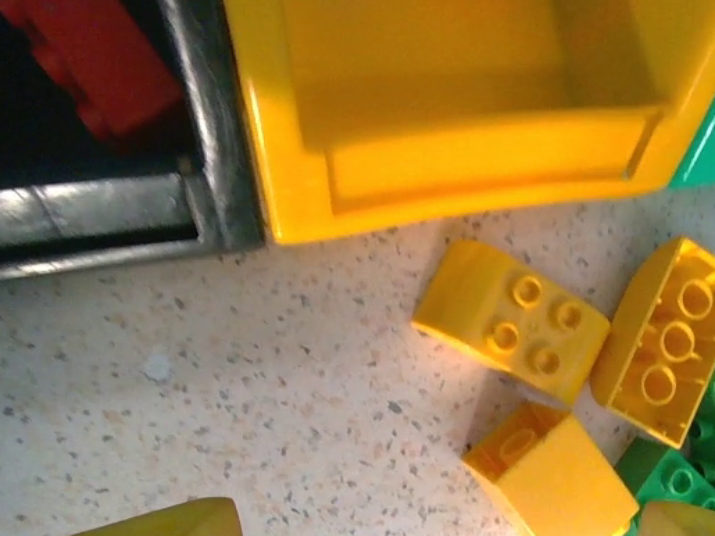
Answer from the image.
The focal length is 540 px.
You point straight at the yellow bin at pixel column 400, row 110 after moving one centimetre left and six centimetres up.
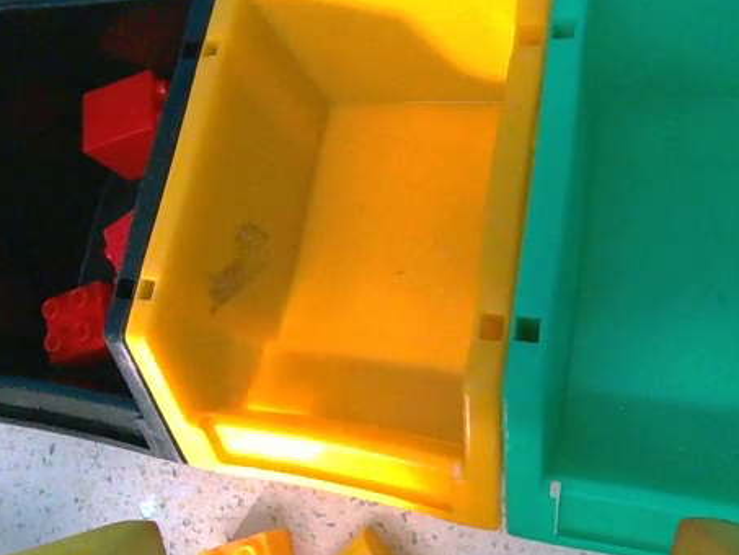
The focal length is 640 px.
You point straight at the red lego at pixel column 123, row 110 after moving thirteen centimetres left and three centimetres up.
